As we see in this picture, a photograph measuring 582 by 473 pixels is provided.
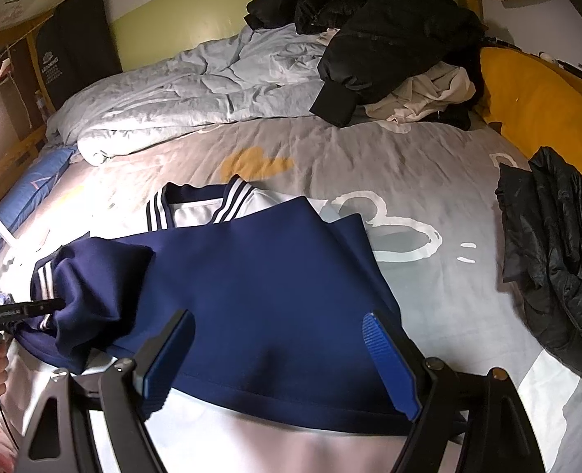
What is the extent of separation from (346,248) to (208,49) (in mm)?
908

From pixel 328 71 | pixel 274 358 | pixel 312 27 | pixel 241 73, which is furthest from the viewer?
pixel 241 73

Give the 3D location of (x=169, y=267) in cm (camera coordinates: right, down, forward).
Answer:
(-12.8, 3.2, 24.3)

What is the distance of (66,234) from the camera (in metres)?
0.383

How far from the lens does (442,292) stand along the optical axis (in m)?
0.195

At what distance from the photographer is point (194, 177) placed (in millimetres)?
428

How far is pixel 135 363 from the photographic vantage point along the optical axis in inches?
2.67

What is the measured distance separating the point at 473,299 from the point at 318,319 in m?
0.147

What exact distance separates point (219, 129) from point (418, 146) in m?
0.446

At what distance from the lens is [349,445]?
0.346 ft

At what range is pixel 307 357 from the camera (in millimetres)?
161

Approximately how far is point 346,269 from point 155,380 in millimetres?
165

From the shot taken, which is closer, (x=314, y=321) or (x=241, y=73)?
(x=314, y=321)

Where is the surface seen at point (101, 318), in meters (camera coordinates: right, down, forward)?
(-0.177, 0.076, 0.179)

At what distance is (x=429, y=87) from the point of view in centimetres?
44.4

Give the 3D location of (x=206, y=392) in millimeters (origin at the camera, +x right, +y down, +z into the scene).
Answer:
(-55, 103, 138)

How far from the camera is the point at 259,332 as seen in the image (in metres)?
0.182

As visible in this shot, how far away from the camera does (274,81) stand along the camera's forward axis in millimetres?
596

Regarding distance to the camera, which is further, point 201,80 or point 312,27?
point 201,80

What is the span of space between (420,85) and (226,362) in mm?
621

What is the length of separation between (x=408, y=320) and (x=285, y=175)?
27.2 centimetres

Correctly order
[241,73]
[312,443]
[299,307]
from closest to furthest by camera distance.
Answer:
[312,443] < [299,307] < [241,73]

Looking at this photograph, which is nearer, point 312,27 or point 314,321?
point 314,321
